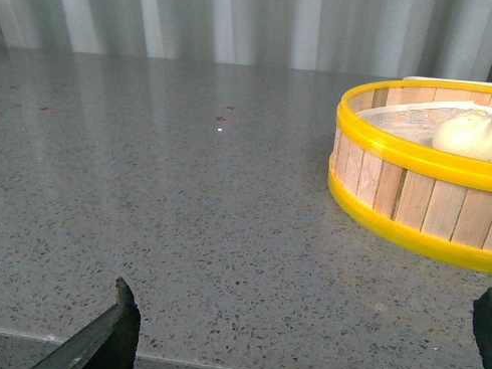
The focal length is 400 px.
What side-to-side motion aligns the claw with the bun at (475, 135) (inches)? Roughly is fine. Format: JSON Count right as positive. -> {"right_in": 6}
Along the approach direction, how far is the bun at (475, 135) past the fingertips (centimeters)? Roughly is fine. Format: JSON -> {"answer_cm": 21}
